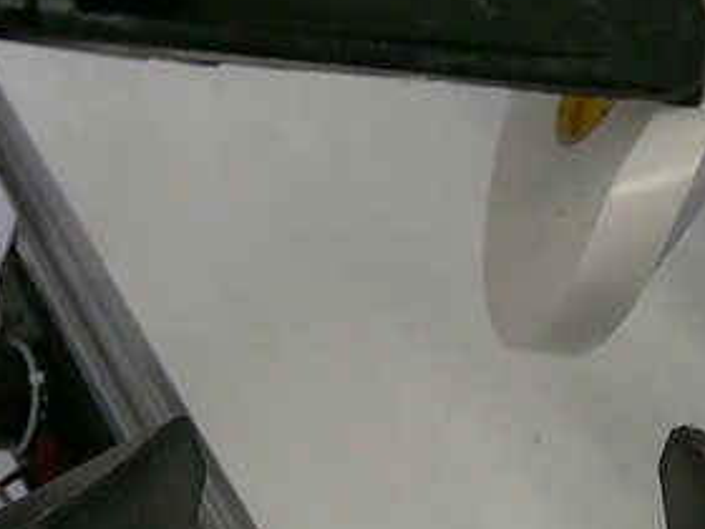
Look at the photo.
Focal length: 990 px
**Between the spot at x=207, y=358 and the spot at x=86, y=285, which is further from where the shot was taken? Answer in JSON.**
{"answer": "spot at x=86, y=285"}

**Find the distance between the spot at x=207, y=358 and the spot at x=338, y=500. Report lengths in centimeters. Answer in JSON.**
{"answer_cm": 11.4}

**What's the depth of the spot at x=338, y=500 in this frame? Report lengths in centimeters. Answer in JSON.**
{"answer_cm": 38.9}

